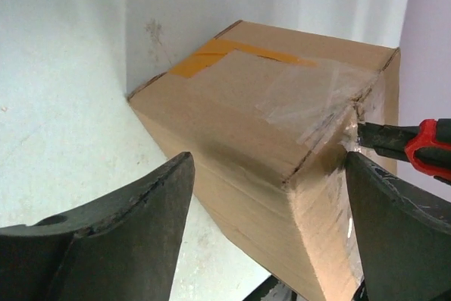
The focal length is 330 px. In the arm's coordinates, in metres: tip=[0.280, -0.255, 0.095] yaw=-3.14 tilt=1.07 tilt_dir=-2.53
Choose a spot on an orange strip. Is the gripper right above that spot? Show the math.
Orange strip: at (217, 47)
Where the gripper would land: (269, 158)
Error right in the picture ≈ 0.046 m (measured in the arm's xy plane; from this camera angle, the point appears left of the landing spot)
Error up in the picture ≈ 0.040 m
Picture right, in the arm's axes = (cos(yaw), sin(yaw)) = (cos(-3.14), sin(-3.14)) = (-1.000, -0.002)
Picture up, in the arm's axes = (-sin(yaw), cos(yaw)) = (0.002, -1.000)
Move = error right · picture right + error up · picture up = 0.046 · (-1.000, -0.002) + 0.040 · (0.002, -1.000) = (-0.046, -0.040) m
Goal = tip + move = (0.280, -0.255) + (-0.046, -0.040) = (0.234, -0.295) m
Distance to move = √((-0.046)² + (-0.040)²) = 0.061 m
Lined up (within 0.02 m)? 0.061 ≥ 0.02, so no
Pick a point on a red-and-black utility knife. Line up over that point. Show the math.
Red-and-black utility knife: at (429, 145)
Where the gripper would land: (269, 158)
Error right in the picture ≈ 0.023 m
Error up in the picture ≈ 0.014 m
Picture right, in the arm's axes = (cos(yaw), sin(yaw)) = (cos(-3.14), sin(-3.14)) = (-1.000, -0.002)
Picture up, in the arm's axes = (-sin(yaw), cos(yaw)) = (0.002, -1.000)
Move = error right · picture right + error up · picture up = 0.023 · (-1.000, -0.002) + 0.014 · (0.002, -1.000) = (-0.023, -0.014) m
Goal = tip + move = (0.280, -0.255) + (-0.023, -0.014) = (0.257, -0.269) m
Distance to move = √((-0.023)² + (-0.014)²) = 0.027 m
Already lined up (within 0.02 m)? 0.027 ≥ 0.02, so no
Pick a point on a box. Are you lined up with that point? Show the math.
Box: at (261, 101)
Where the gripper would land: (269, 158)
Error right in the picture ≈ 0.010 m (measured in the arm's xy plane; from this camera angle, the point appears left of the landing spot)
Error up in the picture ≈ 0.023 m
Picture right, in the arm's axes = (cos(yaw), sin(yaw)) = (cos(-3.14), sin(-3.14)) = (-1.000, -0.002)
Picture up, in the arm's axes = (-sin(yaw), cos(yaw)) = (0.002, -1.000)
Move = error right · picture right + error up · picture up = 0.010 · (-1.000, -0.002) + 0.023 · (0.002, -1.000) = (-0.010, -0.023) m
Goal = tip + move = (0.280, -0.255) + (-0.010, -0.023) = (0.270, -0.278) m
Distance to move = √((-0.010)² + (-0.023)²) = 0.025 m
Lined up (within 0.02 m)? 0.025 ≥ 0.02, so no
